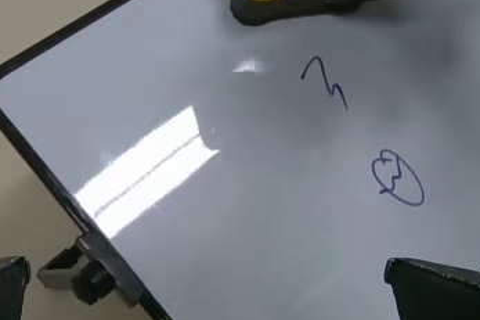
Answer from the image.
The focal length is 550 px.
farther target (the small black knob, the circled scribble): circled scribble
